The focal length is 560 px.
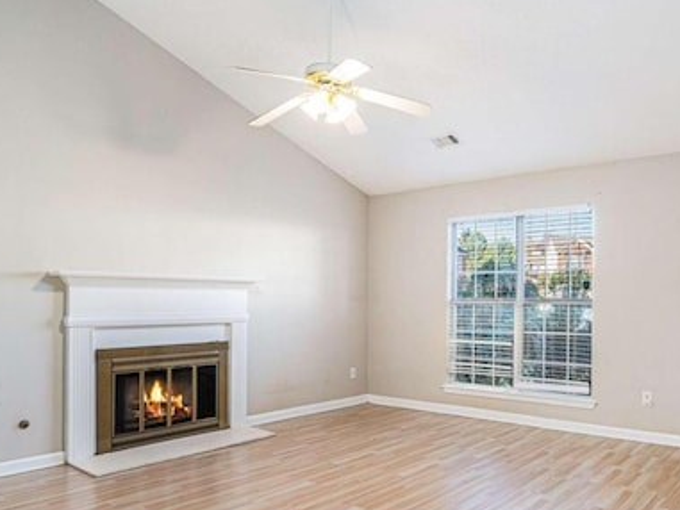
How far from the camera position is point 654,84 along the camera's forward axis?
3.87m

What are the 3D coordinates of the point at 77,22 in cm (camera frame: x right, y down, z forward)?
(-198, -178, 484)

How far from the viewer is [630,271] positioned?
4.79m

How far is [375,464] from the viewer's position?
425cm

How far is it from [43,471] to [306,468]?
6.20 ft

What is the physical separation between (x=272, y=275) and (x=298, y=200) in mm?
896

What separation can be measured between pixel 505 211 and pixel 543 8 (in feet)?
8.47

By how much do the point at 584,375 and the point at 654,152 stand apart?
2.19m

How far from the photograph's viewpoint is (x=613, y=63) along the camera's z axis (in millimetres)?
3789

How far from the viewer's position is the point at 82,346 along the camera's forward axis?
4671 millimetres

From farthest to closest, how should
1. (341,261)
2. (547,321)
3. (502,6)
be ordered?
1. (341,261)
2. (547,321)
3. (502,6)

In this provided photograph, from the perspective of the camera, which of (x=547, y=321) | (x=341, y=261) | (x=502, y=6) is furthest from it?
(x=341, y=261)

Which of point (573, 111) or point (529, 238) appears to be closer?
point (573, 111)

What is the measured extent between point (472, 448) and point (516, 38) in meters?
3.27

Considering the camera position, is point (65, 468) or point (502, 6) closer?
point (502, 6)

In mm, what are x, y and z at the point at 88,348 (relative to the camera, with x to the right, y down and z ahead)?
(-1920, 747, 4697)

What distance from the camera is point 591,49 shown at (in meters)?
3.72

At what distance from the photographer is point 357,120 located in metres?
3.67

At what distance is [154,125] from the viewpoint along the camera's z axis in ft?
17.2

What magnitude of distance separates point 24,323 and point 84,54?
2.13 meters

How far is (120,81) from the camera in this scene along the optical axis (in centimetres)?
505

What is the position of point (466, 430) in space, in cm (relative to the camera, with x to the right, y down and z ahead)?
(125, 173, 525)

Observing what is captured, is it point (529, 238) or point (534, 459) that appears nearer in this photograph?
point (534, 459)
